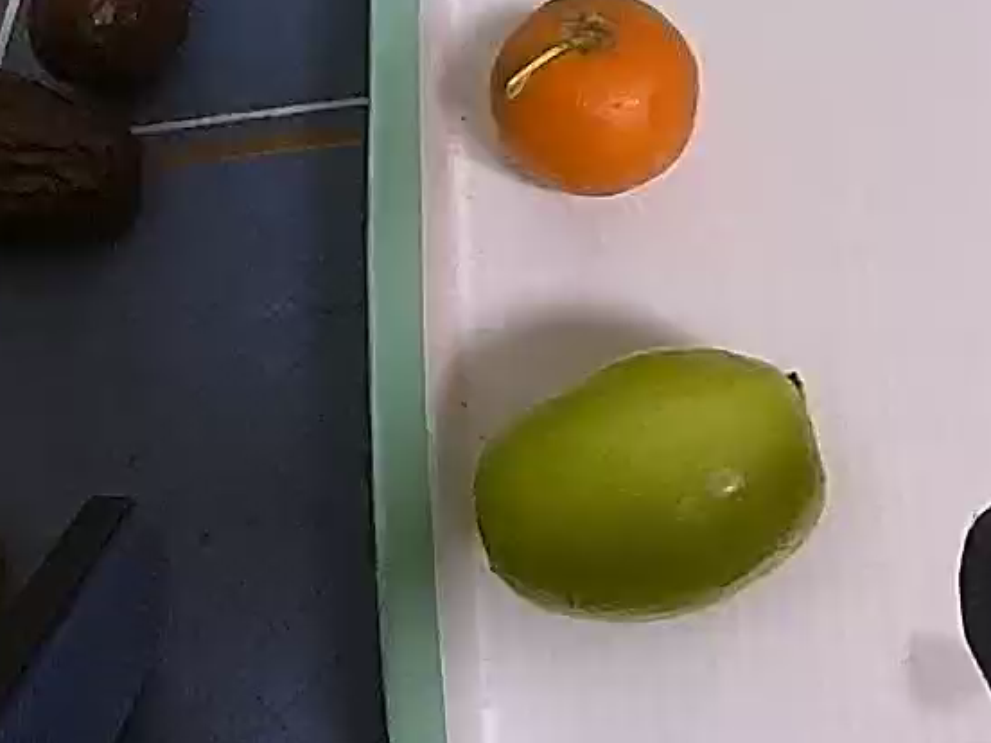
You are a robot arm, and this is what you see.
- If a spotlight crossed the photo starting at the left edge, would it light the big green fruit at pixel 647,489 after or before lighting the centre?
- After
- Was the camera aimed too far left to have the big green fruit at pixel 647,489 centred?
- Yes
